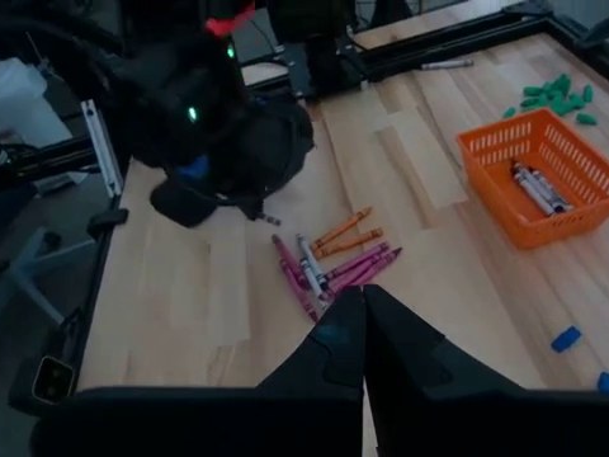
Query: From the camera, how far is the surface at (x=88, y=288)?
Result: Close to 534 millimeters.
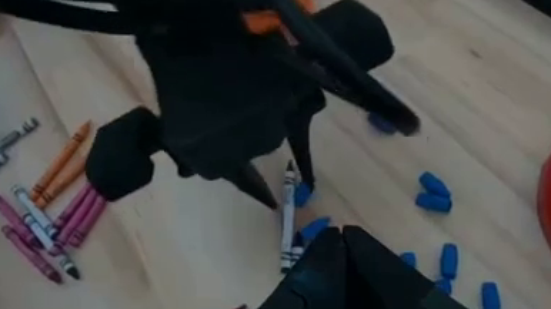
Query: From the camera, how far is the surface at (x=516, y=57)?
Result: Close to 363 millimeters.
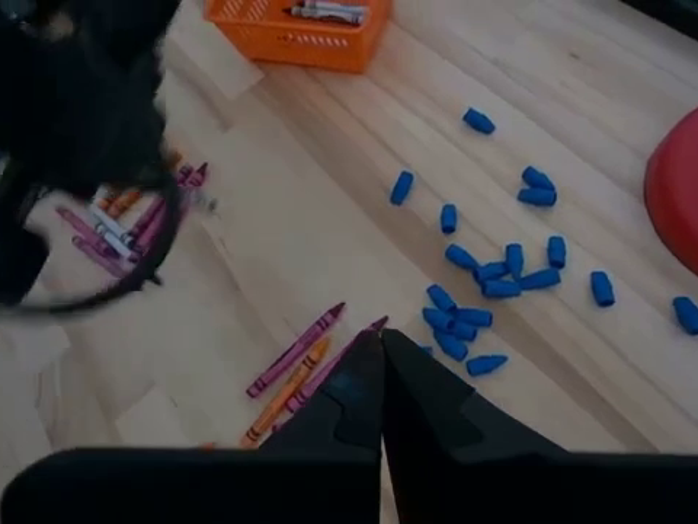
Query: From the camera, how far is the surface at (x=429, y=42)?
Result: Close to 417 millimeters.
